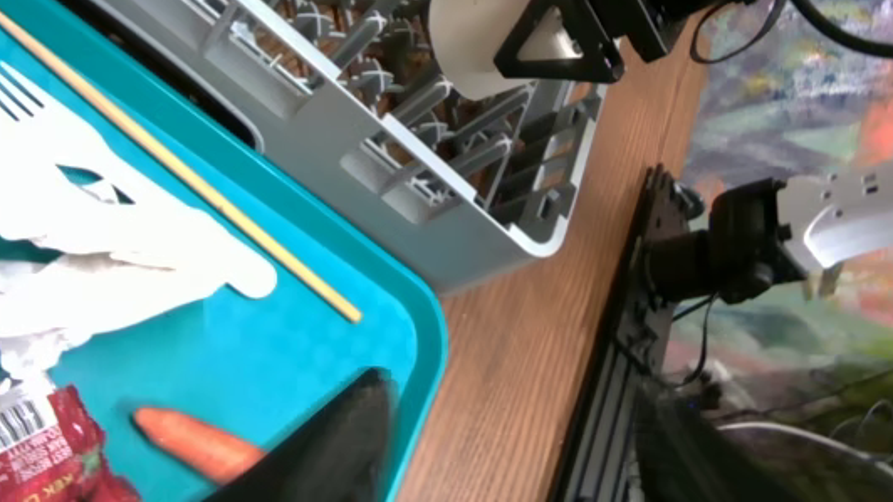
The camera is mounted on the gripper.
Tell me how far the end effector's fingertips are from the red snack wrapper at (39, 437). Around 22.5 centimeters, I'd say.
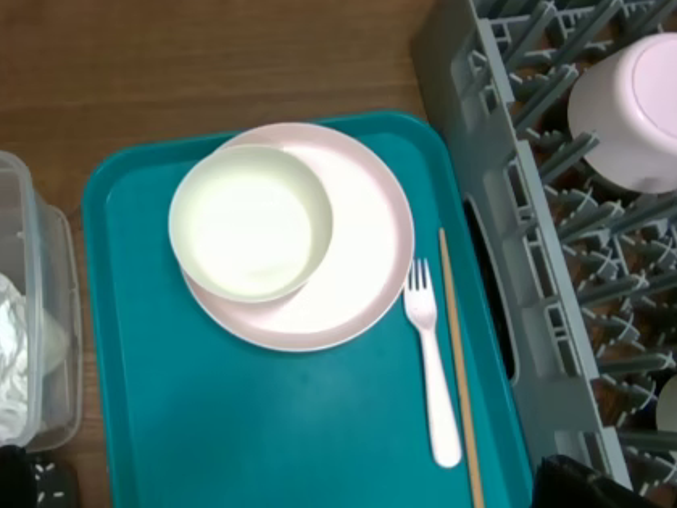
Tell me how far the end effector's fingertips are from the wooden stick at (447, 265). Around 36.1 centimeters, I'd say.
